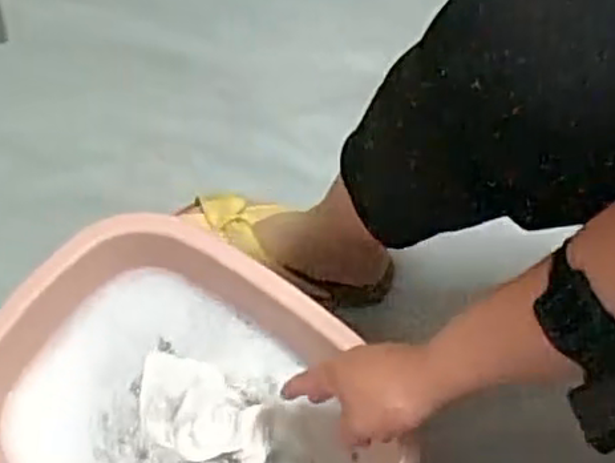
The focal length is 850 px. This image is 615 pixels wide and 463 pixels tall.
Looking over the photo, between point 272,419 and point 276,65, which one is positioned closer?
point 272,419

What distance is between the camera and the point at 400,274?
91.0cm

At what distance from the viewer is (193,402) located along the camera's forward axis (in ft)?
2.477

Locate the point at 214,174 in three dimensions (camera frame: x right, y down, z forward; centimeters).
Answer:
(-11.0, -6.7, 100.7)

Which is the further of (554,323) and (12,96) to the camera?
(12,96)

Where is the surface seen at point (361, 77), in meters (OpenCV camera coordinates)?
(0.066, -0.186, 1.028)

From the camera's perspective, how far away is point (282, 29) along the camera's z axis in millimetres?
1084

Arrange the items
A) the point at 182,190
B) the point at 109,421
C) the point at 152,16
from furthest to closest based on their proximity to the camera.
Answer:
the point at 152,16 > the point at 182,190 > the point at 109,421

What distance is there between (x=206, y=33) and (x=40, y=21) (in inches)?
8.48

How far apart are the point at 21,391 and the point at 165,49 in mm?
530

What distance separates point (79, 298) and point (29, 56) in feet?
1.546

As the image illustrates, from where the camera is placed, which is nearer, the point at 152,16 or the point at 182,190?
the point at 182,190

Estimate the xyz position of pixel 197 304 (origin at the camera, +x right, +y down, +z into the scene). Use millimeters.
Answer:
(-99, 65, 765)

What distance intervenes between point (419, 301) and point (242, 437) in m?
0.277

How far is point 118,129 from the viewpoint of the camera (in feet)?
3.436

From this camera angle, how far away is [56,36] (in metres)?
1.103

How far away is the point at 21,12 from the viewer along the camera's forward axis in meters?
1.100

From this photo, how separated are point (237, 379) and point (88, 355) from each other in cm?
13.3

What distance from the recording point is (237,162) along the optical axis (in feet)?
3.336

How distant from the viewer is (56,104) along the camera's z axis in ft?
3.554

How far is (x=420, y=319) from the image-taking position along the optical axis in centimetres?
92.6

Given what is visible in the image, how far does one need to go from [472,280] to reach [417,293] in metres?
0.060

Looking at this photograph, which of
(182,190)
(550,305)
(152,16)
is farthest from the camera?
(152,16)
